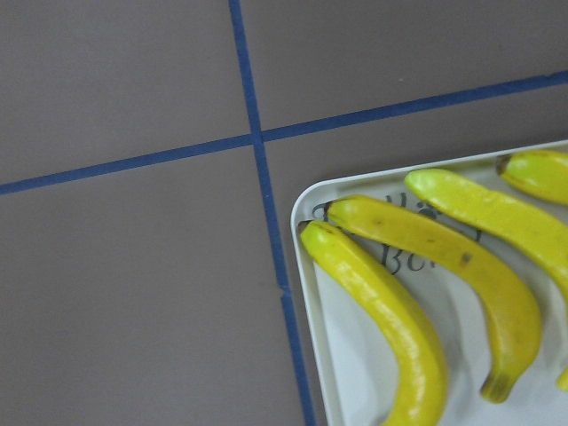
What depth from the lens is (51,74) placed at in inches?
15.84

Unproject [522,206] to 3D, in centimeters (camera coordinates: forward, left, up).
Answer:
(29.9, -17.2, 0.7)

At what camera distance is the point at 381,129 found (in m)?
0.342

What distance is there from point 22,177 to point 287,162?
10.59 inches

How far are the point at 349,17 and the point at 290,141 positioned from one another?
4.47 inches

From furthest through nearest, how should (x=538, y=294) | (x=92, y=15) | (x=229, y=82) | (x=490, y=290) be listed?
(x=92, y=15), (x=229, y=82), (x=538, y=294), (x=490, y=290)

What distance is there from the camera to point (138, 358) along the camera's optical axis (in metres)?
0.388

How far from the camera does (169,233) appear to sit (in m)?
0.381

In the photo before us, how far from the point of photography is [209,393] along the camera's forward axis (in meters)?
0.375

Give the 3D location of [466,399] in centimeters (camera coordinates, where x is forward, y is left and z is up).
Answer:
(33.3, -14.7, -14.9)

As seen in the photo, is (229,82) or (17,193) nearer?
(229,82)

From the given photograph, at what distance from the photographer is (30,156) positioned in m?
0.409

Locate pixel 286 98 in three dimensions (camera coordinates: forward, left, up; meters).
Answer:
(0.357, -0.002, 0.102)

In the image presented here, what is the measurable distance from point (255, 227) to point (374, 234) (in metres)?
0.107

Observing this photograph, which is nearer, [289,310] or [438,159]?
[438,159]

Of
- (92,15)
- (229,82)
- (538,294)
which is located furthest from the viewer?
(92,15)

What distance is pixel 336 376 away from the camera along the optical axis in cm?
35.1

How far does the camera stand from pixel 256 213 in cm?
36.4

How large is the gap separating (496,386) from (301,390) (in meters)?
0.154

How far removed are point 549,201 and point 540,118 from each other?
66mm

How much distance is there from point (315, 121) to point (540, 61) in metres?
0.179

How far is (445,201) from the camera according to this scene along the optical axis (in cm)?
30.9
